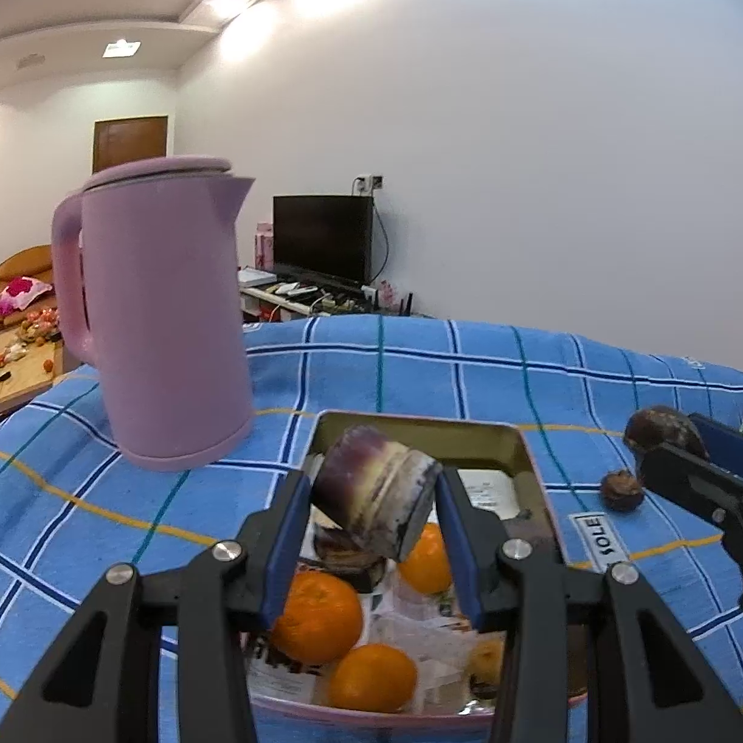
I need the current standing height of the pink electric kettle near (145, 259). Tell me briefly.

I'd say 21.4 cm.

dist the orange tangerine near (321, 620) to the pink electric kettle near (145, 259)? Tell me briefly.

22.3 cm or so.

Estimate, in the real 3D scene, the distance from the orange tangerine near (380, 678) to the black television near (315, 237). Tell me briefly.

Approximately 197.6 cm.

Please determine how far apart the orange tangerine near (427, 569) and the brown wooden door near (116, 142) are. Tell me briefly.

Around 447.1 cm.

